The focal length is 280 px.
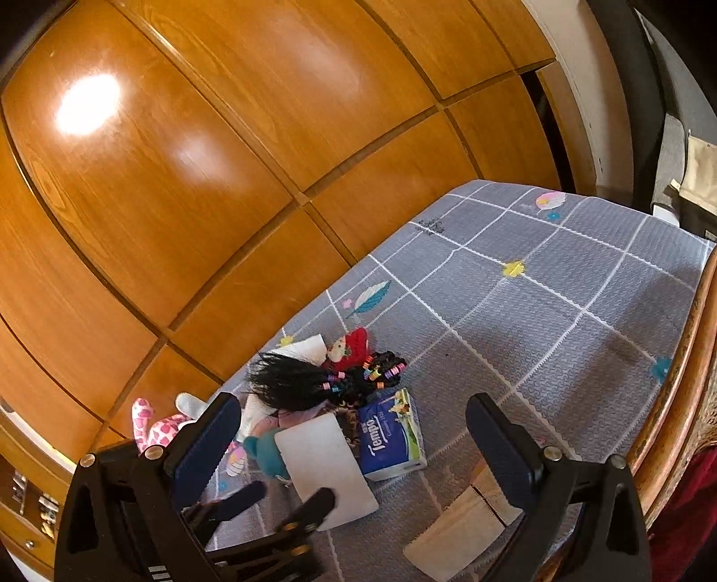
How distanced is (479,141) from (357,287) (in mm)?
481

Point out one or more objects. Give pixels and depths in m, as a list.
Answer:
- grey checked cloth [560,314]: 0.210 m

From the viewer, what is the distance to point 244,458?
32.7cm

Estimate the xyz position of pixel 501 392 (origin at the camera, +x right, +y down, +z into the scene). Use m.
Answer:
(0.128, 0.069, 0.205)

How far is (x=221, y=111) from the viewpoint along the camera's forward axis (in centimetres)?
34.3

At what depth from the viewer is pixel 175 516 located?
0.04m

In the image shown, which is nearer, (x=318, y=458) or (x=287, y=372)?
(x=318, y=458)

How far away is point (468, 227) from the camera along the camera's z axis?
1.276 feet

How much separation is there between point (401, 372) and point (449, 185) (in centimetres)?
46.5

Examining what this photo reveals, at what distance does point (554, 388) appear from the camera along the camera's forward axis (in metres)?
0.17

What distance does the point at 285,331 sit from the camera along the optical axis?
494mm

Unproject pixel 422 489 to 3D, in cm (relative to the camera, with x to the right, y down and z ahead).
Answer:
(5.7, 14.5, 18.7)

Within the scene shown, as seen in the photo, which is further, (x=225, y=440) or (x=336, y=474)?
(x=336, y=474)

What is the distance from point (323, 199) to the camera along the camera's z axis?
1.570 feet

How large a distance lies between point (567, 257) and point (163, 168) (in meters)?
0.61

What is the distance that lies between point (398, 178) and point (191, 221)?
0.41 metres

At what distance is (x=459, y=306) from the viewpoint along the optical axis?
303mm

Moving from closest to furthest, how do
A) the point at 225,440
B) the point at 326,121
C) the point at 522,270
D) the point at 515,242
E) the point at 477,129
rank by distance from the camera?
the point at 225,440 < the point at 522,270 < the point at 515,242 < the point at 326,121 < the point at 477,129
